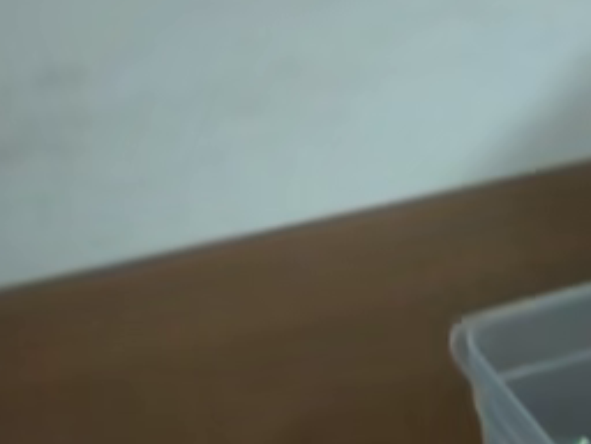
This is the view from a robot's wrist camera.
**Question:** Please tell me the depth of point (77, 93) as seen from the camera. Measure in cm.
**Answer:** ~59.3 cm.

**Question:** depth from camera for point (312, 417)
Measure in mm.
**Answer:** ~451 mm.

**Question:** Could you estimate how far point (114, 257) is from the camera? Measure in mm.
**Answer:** ~654 mm.

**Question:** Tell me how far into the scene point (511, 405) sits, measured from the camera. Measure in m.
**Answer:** ~0.297 m.

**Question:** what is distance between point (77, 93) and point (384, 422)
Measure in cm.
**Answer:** ~34.8 cm.

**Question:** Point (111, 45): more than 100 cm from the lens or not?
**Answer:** No.

